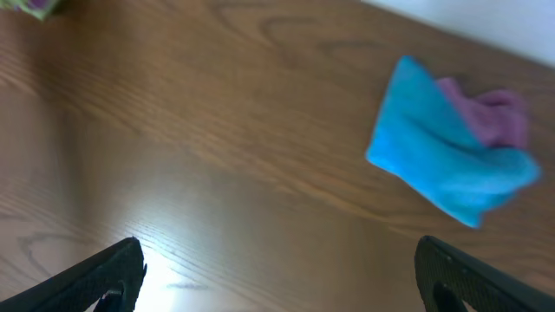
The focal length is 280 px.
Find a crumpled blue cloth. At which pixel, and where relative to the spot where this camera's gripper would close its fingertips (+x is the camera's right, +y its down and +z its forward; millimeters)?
(438, 156), offset (232, -33, 303)

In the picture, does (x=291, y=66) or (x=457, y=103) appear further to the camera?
(x=291, y=66)

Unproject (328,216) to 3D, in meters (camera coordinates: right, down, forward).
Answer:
(0.083, 0.096, 0.441)

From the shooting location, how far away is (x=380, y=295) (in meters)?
0.430

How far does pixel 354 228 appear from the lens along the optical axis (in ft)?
1.442

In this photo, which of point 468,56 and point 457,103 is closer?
point 457,103

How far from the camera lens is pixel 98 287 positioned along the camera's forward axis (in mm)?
72

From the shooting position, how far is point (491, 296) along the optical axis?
63 millimetres

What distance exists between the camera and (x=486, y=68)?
466 mm

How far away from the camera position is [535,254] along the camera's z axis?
43.7 centimetres

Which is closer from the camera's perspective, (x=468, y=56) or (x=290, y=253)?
(x=290, y=253)

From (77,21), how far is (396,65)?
21.29 inches

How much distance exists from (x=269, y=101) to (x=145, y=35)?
238 millimetres

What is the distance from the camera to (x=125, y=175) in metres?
0.445

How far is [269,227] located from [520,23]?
19.39 inches

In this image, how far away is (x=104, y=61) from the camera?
0.463 meters

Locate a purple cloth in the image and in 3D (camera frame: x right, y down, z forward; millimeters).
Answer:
(492,117), at (314, -54, 402)

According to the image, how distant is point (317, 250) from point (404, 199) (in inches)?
6.28

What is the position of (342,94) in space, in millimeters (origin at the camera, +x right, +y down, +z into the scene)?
(110, -100, 461)
